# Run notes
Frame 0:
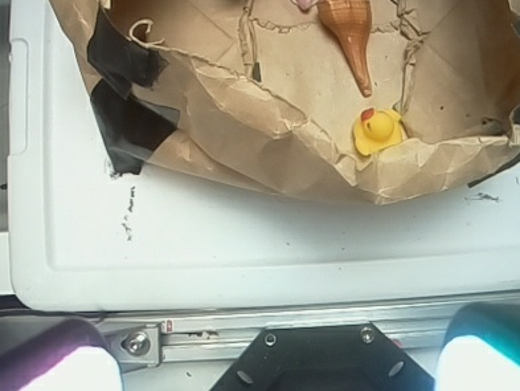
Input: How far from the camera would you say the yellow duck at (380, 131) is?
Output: approximately 0.287 m
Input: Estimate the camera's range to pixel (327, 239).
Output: approximately 0.294 m
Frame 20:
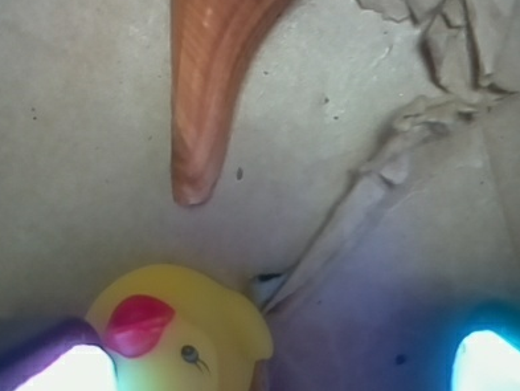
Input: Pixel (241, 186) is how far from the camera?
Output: approximately 0.084 m
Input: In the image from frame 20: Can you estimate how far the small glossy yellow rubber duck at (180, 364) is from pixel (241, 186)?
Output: approximately 0.034 m
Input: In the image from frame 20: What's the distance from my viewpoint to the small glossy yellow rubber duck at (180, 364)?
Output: approximately 0.075 m
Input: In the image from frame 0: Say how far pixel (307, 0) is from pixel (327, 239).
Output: approximately 0.168 m
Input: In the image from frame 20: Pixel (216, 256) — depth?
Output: approximately 0.085 m
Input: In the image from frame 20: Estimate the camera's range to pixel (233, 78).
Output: approximately 0.076 m
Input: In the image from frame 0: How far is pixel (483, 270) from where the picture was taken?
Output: approximately 0.287 m
